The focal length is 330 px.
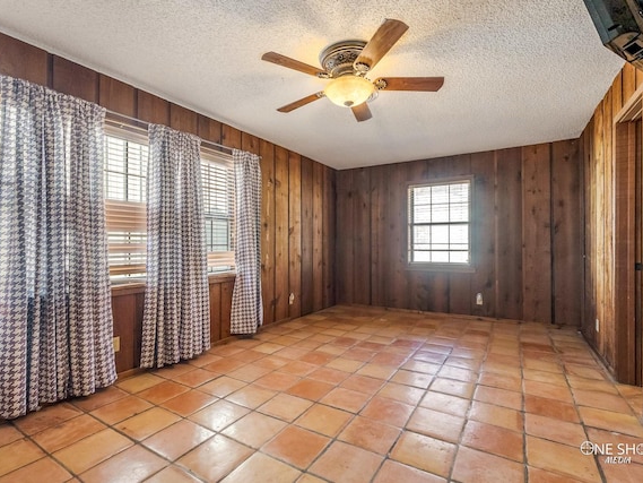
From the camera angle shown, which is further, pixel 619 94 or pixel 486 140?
pixel 486 140

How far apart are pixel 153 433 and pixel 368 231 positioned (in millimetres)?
4244

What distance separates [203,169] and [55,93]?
1.34m

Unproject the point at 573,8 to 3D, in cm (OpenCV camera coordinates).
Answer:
(136, -126, 183)

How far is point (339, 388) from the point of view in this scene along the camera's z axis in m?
2.43

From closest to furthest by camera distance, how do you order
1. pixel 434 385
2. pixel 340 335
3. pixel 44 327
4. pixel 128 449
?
pixel 128 449 → pixel 44 327 → pixel 434 385 → pixel 340 335

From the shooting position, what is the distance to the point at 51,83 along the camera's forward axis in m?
2.14

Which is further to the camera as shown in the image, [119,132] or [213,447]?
[119,132]

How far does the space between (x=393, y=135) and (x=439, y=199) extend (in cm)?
152

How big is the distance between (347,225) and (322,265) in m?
0.85

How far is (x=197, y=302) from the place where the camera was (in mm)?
2986

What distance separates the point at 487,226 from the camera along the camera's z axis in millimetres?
4654

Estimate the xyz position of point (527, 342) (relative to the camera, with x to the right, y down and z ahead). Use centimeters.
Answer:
(219, 107, 360)

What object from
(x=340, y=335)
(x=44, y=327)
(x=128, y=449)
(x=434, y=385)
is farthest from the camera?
(x=340, y=335)

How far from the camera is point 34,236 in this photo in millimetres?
1950

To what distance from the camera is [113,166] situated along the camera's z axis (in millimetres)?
2541

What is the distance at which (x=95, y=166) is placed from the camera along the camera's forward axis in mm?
2293

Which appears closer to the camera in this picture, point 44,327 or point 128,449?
point 128,449

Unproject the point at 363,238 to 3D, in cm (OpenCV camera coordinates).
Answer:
(69, -6, 554)

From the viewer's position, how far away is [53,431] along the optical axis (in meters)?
1.81

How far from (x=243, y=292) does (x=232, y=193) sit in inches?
42.9

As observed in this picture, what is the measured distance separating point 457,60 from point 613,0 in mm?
1336

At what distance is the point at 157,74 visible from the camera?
245 cm
